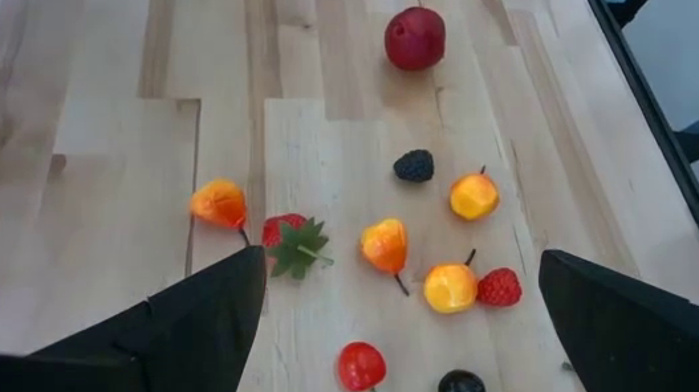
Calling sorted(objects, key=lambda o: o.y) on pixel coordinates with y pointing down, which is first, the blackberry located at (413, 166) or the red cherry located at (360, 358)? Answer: the blackberry
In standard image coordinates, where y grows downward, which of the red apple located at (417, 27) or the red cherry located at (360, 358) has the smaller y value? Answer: the red apple
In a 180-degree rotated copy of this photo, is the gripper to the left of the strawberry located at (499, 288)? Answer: no
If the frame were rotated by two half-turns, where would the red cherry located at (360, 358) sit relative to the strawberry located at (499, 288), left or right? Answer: left
